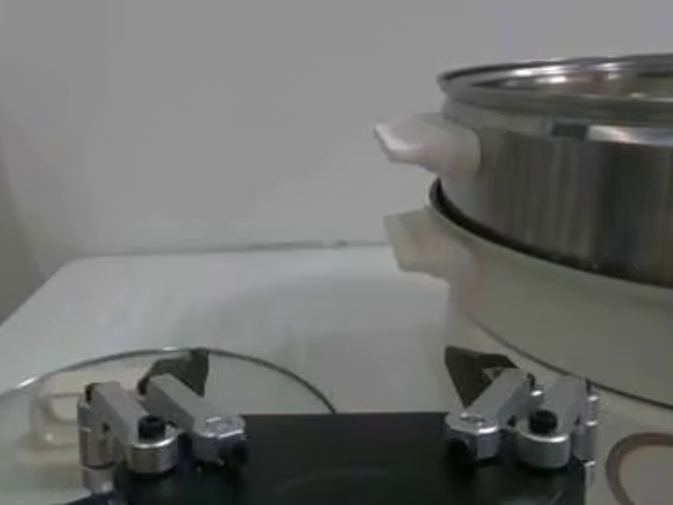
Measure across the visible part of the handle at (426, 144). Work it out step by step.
True size ≈ 4.8 cm
Opposite edges: (381, 144), (478, 144)
Size in the image = 478 − 381 = 97 px
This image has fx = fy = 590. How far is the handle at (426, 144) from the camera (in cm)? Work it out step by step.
Distance from the camera = focal length × true size ÷ size in the image = 590 × 4.8 ÷ 97 = 29.2 cm
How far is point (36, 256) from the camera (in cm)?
72.5
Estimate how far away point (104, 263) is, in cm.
69.5
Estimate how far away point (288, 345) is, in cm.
49.2
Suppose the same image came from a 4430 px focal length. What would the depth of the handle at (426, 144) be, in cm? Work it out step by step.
Distance from the camera = focal length × true size ÷ size in the image = 4430 × 4.8 ÷ 97 = 219.2 cm
